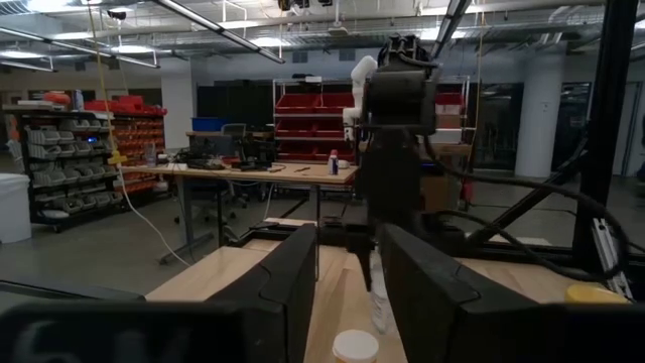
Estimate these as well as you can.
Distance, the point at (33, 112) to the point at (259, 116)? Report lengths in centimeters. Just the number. 264
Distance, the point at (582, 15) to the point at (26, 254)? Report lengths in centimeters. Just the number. 683
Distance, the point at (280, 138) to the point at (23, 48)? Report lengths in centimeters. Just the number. 444
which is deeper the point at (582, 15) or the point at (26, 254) point at (582, 15)
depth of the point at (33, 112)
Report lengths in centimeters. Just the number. 352
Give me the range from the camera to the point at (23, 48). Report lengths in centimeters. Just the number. 494
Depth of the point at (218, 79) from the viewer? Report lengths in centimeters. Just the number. 540
